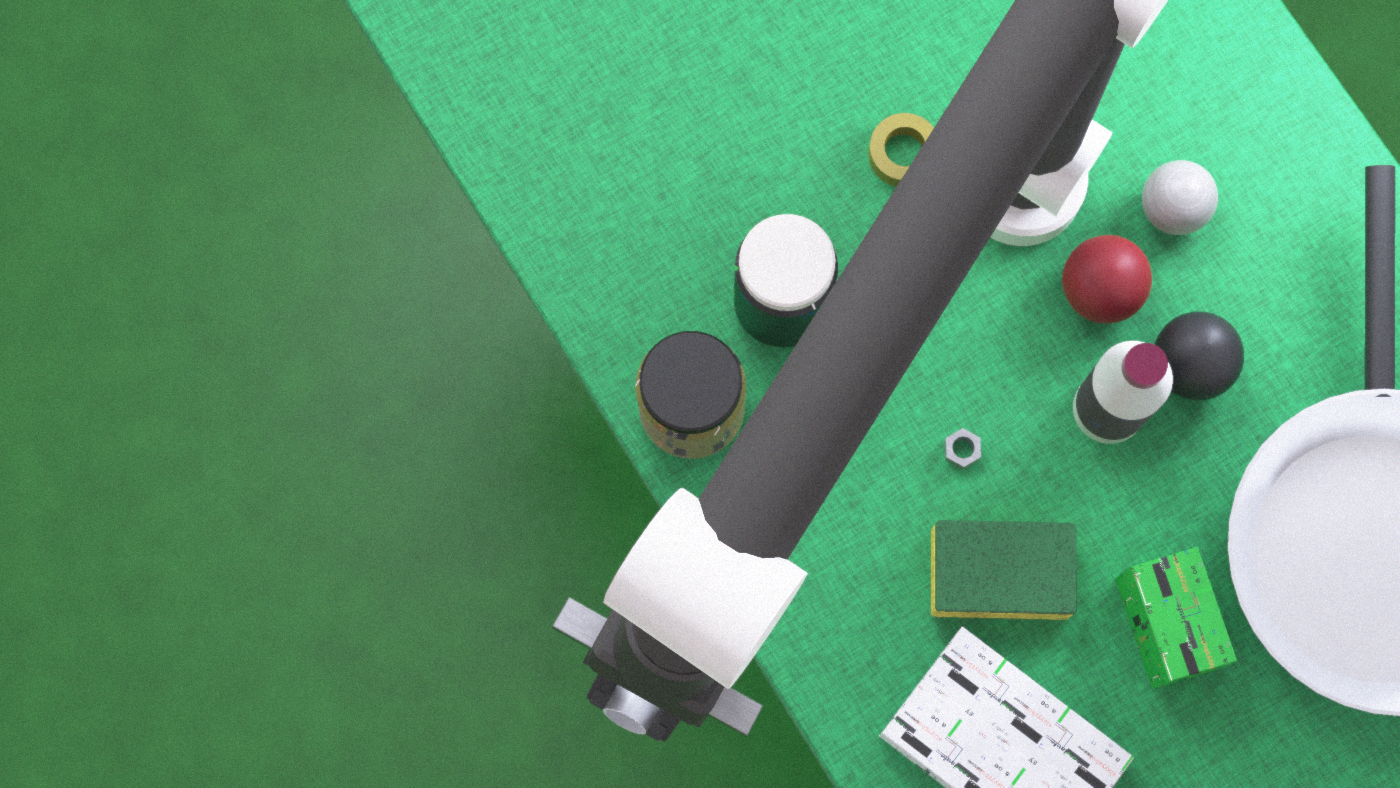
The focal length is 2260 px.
The ball at pixel (1201, 354) is how far from the camera?
=> roughly 1.66 m
what is distance between the ball at pixel (1201, 354) and the jar at pixel (782, 278)
=> roughly 0.32 m
How much greater is the camera distance to point (621, 462) than to point (590, 26)?
=> roughly 0.81 m
How far back from the lens is the jar at pixel (782, 278)?
=> roughly 1.61 m
depth of point (655, 645)
=> roughly 1.21 m
Now find how far the bottle at pixel (1122, 391) is from point (621, 462).
=> roughly 1.07 m
distance from camera to point (175, 526)?
=> roughly 2.58 m
